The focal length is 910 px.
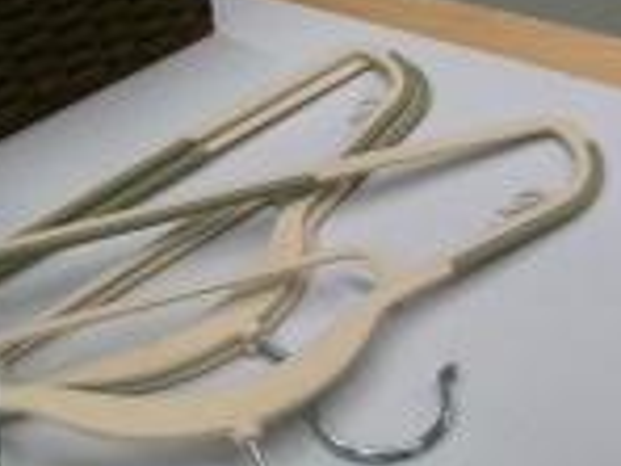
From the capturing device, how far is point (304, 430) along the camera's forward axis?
305 mm

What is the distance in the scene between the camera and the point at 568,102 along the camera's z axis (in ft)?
1.51

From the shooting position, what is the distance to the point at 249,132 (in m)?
0.47

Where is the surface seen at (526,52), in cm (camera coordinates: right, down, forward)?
(13.0, -10.8, 54.7)

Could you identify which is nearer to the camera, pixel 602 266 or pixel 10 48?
pixel 602 266

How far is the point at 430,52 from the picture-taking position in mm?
524

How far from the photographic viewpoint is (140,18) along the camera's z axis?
52.6 cm

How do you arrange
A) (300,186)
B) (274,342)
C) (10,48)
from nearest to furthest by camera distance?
(274,342) < (300,186) < (10,48)

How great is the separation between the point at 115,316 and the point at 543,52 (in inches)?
12.51

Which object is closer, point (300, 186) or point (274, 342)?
point (274, 342)

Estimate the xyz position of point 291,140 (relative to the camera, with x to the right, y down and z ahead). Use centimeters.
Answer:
(-0.9, -4.6, 45.8)

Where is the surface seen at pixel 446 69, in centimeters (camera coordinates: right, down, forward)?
(7.5, -9.0, 50.2)

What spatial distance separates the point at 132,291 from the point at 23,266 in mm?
55

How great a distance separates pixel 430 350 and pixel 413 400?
26 mm

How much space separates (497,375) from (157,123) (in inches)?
9.70

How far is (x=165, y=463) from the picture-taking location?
299 millimetres

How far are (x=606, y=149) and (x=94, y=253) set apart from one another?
0.24 meters

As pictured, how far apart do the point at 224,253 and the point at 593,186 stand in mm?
162

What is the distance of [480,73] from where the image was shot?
496mm

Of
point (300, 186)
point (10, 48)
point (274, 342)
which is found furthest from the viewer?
point (10, 48)

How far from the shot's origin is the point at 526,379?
1.028 ft

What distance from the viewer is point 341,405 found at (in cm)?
31.3

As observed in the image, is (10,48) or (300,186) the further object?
(10,48)
